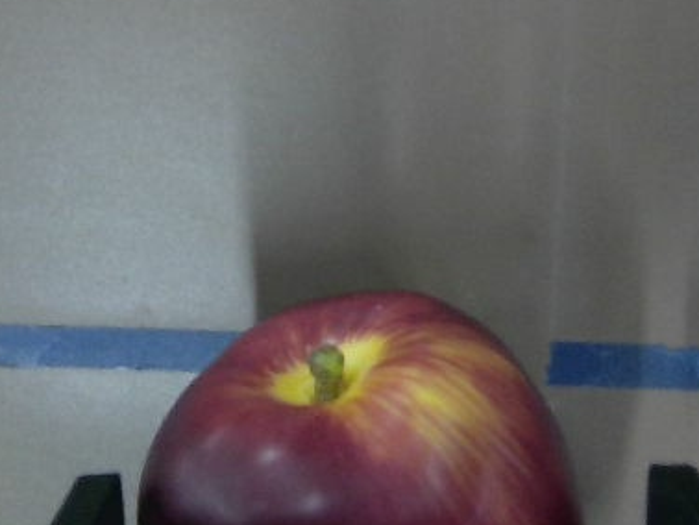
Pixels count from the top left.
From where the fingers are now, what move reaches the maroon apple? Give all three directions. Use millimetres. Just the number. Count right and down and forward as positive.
(-5, -21, -35)
